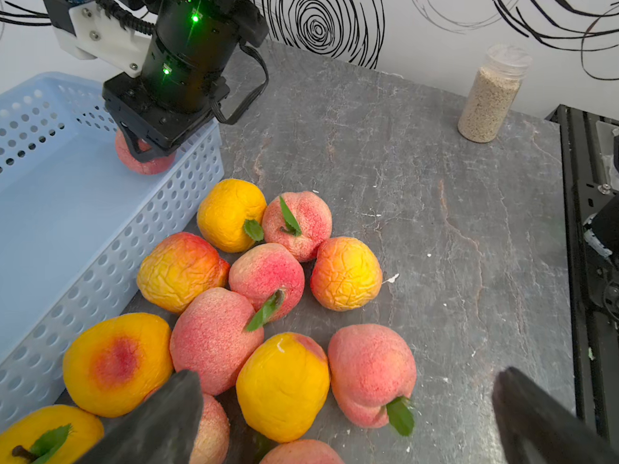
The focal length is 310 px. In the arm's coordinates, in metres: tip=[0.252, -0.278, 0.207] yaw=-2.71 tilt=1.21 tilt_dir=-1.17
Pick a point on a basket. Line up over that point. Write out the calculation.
Basket: at (132, 242)
Going straight down, the gripper lands at: (329, 451)
Offset right in the picture ≈ -0.173 m
Offset up in the picture ≈ 0.133 m
Picture right, in the arm's axes = (cos(yaw), sin(yaw)) = (cos(-2.71), sin(-2.71)) = (-0.908, -0.418)
Picture up, in the arm's axes = (-sin(yaw), cos(yaw)) = (0.418, -0.908)
Move = offset right * picture right + offset up * picture up = -0.173 * (-0.908, -0.418) + 0.133 * (0.418, -0.908) = (0.213, -0.048) m
New position = tip + move = (0.252, -0.278) + (0.213, -0.048) = (0.465, -0.326) m
Length of the move = sqrt(0.213^2 + (-0.048)^2) = 0.218 m
Lined up before moving (within 0.02 m)? 0.218 >= 0.02, so no
